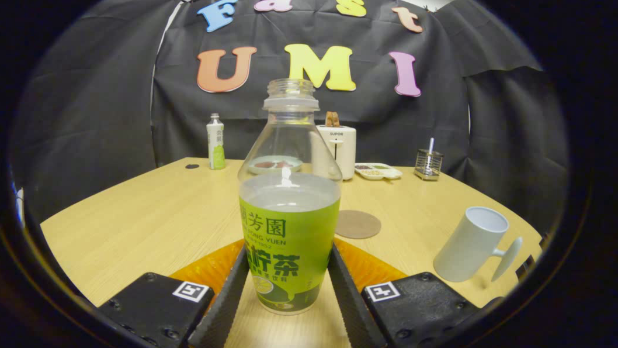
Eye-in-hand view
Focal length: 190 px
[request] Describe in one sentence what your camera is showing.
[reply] A clear bottle with a green label stands between your gripper's fingers on a light wooden table, with a white mug, a toaster and other items around it and colourful letters on a black curtain behind.
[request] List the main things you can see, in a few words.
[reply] Bottles, mug, toaster, coaster, tray, wire holder, colourful letters
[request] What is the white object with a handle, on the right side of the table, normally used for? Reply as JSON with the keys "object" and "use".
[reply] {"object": "mug", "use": "holding drinks such as coffee or tea"}
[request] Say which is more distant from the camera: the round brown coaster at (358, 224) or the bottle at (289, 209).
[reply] The round brown coaster
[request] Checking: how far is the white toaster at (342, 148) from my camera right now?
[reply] 48.2 centimetres
